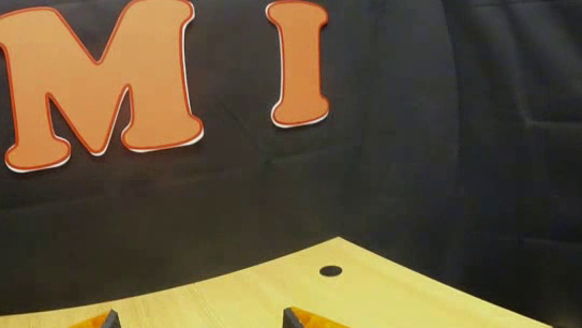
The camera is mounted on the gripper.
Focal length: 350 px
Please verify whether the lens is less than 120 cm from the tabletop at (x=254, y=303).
yes

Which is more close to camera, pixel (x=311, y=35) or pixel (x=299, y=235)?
pixel (x=311, y=35)

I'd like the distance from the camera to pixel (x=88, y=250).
55.9 cm

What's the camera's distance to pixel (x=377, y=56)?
85.9 cm

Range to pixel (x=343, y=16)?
75.9 cm

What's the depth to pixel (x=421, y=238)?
105.7 cm

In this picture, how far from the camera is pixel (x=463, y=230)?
102.9 cm

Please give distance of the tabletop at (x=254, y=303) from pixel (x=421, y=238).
64.3 cm

